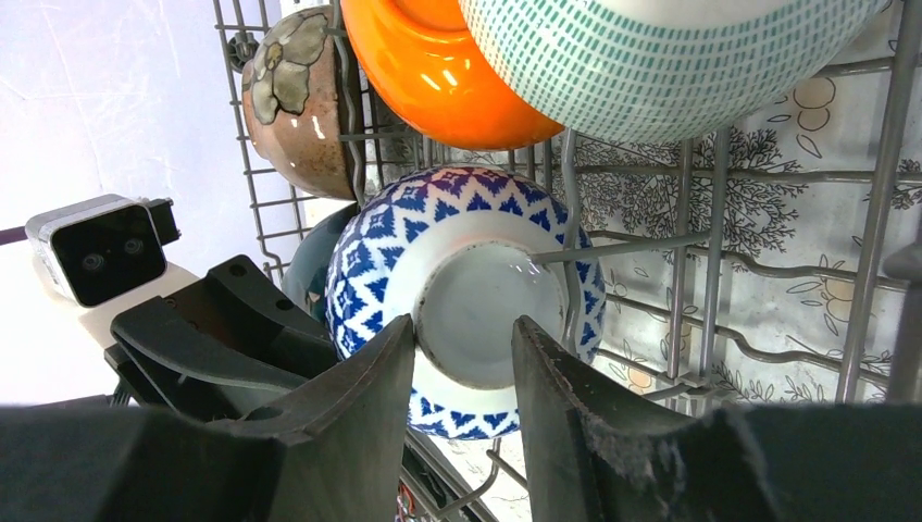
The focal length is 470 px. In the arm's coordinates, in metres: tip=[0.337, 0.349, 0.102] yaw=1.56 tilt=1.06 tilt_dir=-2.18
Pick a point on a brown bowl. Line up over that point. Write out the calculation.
Brown bowl: at (296, 113)
Spot straight below the gripper: (484, 317)
Offset right in the picture ~ -0.180 m
Offset up in the picture ~ 0.057 m
Picture right, in the arm's axes = (cos(yaw), sin(yaw)) = (cos(1.56), sin(1.56)) = (0.011, 1.000)
Picture up, in the arm's axes = (-sin(yaw), cos(yaw)) = (-1.000, 0.011)
Move = offset right * picture right + offset up * picture up = -0.180 * (0.011, 1.000) + 0.057 * (-1.000, 0.011) = (-0.059, -0.179) m
Goal = tip + move = (0.337, 0.349) + (-0.059, -0.179) = (0.278, 0.170) m
Length of the move = sqrt((-0.059)**2 + (-0.179)**2) = 0.188 m
Lined up before moving (within 0.02 m)? 0.188 >= 0.02, so no
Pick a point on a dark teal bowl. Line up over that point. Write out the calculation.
Dark teal bowl: at (306, 274)
Spot straight below the gripper: (484, 317)
Offset right in the picture ~ -0.179 m
Offset up in the picture ~ -0.042 m, after correcting for the viewing angle (in raw pixels, the point is above the landing spot)
Picture right, in the arm's axes = (cos(yaw), sin(yaw)) = (cos(1.56), sin(1.56)) = (0.011, 1.000)
Picture up, in the arm's axes = (-sin(yaw), cos(yaw)) = (-1.000, 0.011)
Move = offset right * picture right + offset up * picture up = -0.179 * (0.011, 1.000) + (-0.042) * (-1.000, 0.011) = (0.040, -0.179) m
Goal = tip + move = (0.337, 0.349) + (0.040, -0.179) = (0.377, 0.170) m
Length of the move = sqrt(0.040**2 + (-0.179)**2) = 0.183 m
Lined up before moving (within 0.02 m)? 0.183 >= 0.02, so no
